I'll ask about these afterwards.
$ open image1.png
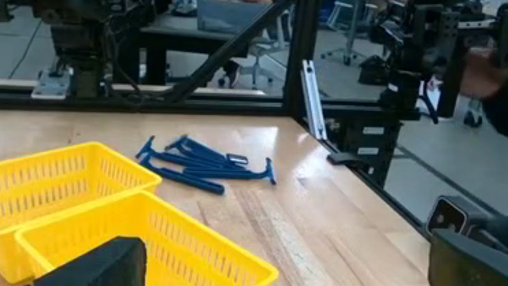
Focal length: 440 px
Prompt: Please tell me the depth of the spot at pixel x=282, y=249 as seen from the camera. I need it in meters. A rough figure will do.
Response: 0.42 m

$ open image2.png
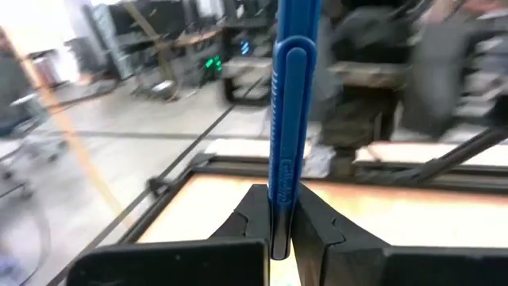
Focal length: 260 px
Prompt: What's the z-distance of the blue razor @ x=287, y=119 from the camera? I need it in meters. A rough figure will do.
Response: 0.07 m

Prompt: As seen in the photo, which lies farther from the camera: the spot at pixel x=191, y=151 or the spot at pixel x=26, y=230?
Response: The spot at pixel x=191, y=151

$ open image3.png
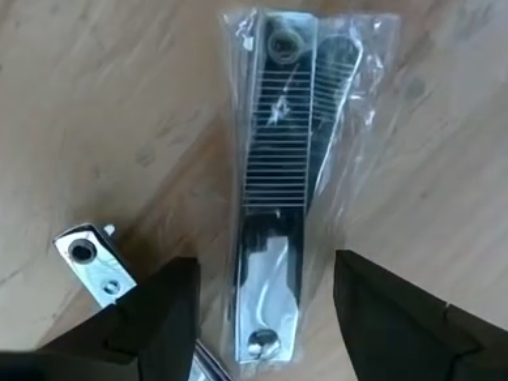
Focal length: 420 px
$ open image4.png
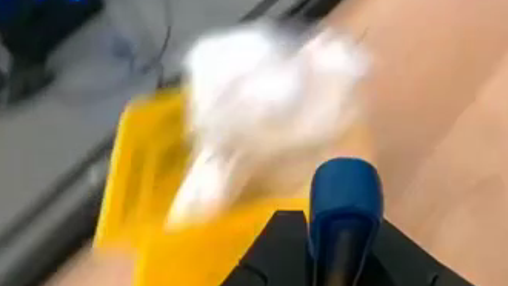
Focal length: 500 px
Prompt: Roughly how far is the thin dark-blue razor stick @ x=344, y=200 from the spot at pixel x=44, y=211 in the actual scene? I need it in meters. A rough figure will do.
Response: 1.74 m

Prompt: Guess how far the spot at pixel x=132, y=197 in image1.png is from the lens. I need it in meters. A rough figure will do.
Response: 0.37 m

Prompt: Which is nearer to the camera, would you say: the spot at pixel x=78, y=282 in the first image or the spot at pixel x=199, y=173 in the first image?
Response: The spot at pixel x=78, y=282 in the first image

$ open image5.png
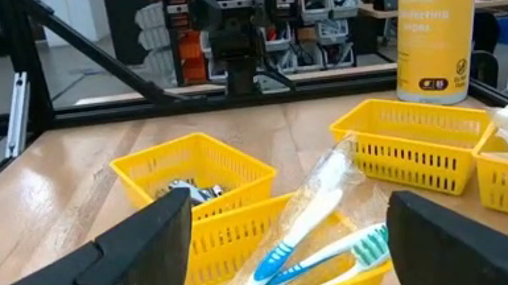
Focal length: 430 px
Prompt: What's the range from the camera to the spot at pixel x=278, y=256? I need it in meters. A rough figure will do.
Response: 0.29 m

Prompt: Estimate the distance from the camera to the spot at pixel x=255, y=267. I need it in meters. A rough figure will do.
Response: 0.30 m

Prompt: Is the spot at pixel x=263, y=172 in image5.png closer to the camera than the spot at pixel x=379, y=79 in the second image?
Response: No

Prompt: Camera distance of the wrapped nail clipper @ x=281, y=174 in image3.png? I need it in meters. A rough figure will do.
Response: 0.09 m

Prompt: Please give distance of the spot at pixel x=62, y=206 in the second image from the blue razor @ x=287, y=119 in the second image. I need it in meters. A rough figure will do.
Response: 2.61 m

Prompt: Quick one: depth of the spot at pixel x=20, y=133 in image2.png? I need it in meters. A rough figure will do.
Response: 2.82 m

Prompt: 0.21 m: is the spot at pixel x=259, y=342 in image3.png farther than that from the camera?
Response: No

